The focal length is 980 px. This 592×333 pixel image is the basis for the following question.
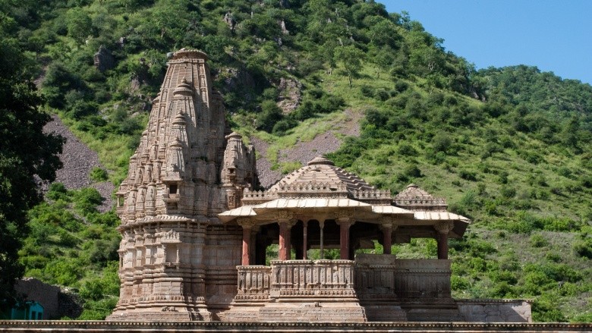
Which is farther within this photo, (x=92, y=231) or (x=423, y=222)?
(x=92, y=231)

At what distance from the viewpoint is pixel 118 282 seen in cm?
6216

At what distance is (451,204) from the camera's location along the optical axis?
77.8 metres

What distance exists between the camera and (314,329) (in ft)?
85.0

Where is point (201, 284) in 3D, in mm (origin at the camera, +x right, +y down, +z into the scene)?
(-2973, 3726, 30750)

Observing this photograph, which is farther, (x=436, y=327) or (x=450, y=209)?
(x=450, y=209)

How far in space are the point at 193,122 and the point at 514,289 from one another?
120 ft

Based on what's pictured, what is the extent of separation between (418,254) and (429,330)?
41.3 meters

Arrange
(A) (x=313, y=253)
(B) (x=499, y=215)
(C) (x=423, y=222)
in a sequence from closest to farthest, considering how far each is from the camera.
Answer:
(C) (x=423, y=222) → (A) (x=313, y=253) → (B) (x=499, y=215)

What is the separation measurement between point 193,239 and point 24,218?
6646 mm

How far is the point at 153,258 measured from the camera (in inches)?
1224

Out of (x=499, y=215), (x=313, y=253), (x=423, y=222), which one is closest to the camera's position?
(x=423, y=222)

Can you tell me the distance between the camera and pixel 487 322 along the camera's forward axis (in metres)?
27.1

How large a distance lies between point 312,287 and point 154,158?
25.0 ft

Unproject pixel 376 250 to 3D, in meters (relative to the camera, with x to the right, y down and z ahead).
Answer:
(5.40, 5.63, 65.31)

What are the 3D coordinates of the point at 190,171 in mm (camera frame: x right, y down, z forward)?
(-3412, 148, 31719)

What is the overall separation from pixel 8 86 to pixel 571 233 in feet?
169

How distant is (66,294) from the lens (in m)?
55.4

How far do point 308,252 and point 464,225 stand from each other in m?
32.1

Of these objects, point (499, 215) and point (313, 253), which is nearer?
point (313, 253)

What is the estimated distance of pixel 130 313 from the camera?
3052 centimetres

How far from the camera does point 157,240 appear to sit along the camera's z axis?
31047 millimetres

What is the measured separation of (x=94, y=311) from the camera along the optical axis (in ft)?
172
